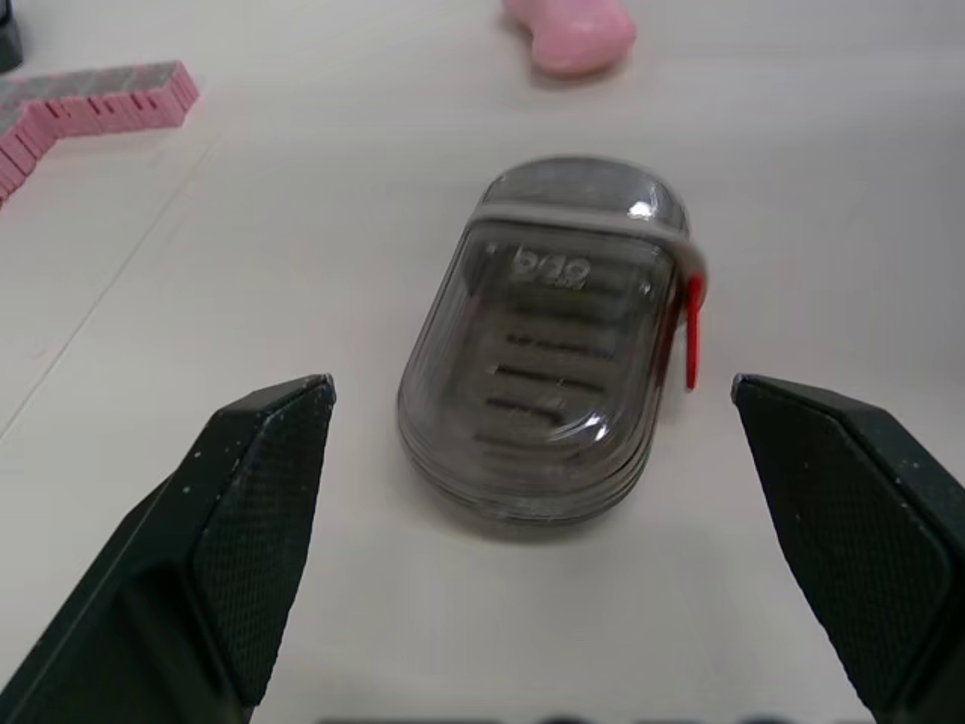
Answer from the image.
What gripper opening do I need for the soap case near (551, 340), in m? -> Approximately 0.070 m.
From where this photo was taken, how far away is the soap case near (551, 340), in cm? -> The camera is 15.5 cm from the soap case near (551, 340).
